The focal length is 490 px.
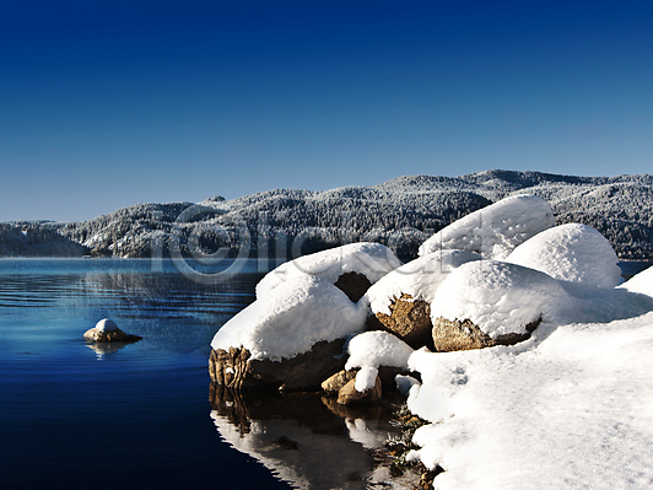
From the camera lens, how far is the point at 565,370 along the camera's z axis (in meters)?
9.12

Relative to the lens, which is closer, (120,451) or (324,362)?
(120,451)

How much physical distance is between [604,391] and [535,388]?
1.11m

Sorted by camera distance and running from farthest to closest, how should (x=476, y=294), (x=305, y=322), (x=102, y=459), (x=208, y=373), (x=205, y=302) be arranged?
(x=205, y=302), (x=208, y=373), (x=305, y=322), (x=476, y=294), (x=102, y=459)

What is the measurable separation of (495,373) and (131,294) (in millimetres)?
44132

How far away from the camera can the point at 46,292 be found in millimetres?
47022

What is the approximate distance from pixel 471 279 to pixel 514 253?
15.0 feet

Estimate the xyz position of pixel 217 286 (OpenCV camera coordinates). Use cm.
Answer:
(-1219, 470, 5538)

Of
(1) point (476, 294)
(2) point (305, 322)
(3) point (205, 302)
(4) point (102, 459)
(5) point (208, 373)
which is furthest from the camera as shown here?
(3) point (205, 302)

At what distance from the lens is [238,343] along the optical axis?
13.3 m

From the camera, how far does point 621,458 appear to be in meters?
6.11

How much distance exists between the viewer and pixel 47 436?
33.2 feet

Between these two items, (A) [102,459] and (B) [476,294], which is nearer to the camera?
(A) [102,459]

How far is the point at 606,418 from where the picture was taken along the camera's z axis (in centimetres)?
717

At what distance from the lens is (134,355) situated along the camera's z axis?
61.6 feet

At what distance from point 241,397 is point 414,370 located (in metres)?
4.52

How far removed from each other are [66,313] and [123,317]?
4.18 meters

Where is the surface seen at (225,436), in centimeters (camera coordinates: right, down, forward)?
(-208, 394, 1014)

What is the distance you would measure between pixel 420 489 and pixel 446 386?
2393mm

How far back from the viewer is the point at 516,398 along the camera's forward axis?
8.48m

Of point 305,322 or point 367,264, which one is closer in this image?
point 305,322

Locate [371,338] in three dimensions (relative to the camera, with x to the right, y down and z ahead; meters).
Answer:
(1.17, 2.43, 12.88)

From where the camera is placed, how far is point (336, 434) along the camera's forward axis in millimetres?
10117
